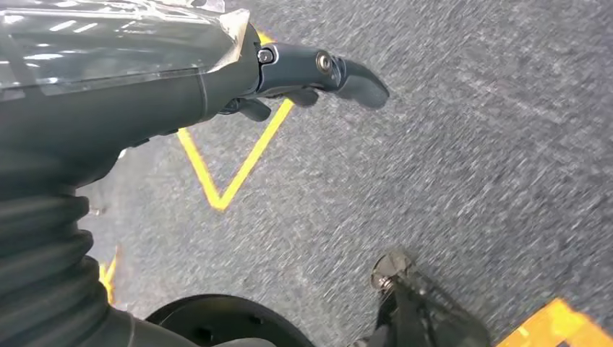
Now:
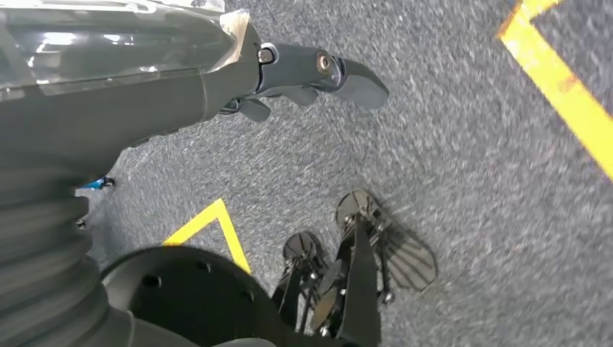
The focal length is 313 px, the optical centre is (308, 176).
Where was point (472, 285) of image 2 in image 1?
out of view
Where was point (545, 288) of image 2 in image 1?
out of view
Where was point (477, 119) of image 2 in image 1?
[569, 163]
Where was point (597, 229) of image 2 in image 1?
out of view
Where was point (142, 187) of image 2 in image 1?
[205, 265]
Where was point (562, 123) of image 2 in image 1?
out of view
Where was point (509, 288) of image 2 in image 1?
out of view
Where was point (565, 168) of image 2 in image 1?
out of view
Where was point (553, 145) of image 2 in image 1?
out of view
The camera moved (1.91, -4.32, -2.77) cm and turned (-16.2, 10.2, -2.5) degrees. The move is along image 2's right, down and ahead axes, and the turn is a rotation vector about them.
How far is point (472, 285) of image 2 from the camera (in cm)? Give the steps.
Same point in image 1: out of view, so can't triangulate
Estimated depth ~ 53.6 cm
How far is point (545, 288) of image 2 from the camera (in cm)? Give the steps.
Same point in image 1: out of view, so can't triangulate
Estimated depth ~ 48.9 cm
